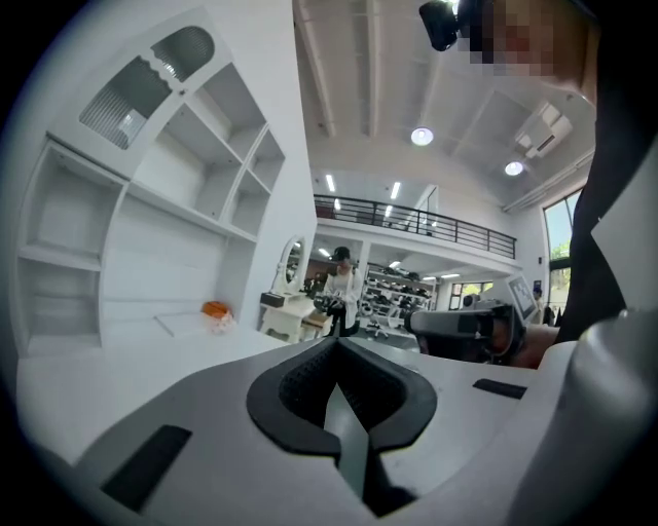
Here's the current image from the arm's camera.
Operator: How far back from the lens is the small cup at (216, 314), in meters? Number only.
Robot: 0.751
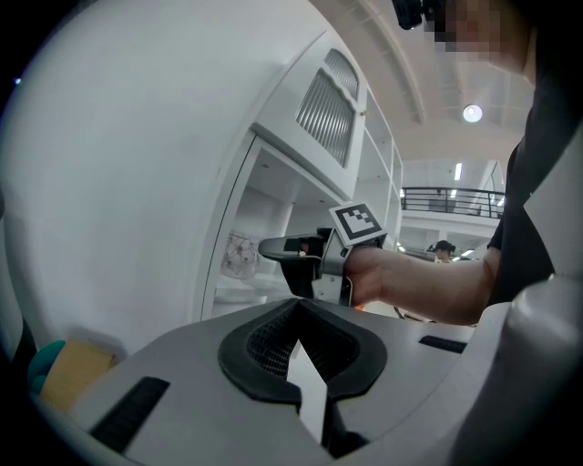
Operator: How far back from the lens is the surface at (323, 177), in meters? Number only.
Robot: 0.284
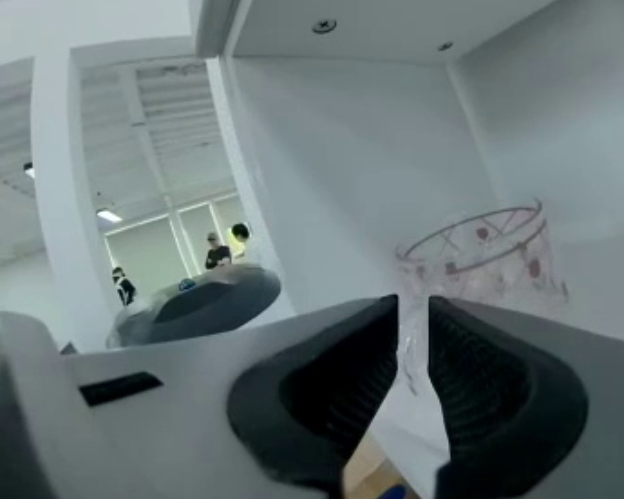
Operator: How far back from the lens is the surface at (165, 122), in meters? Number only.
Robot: 2.519
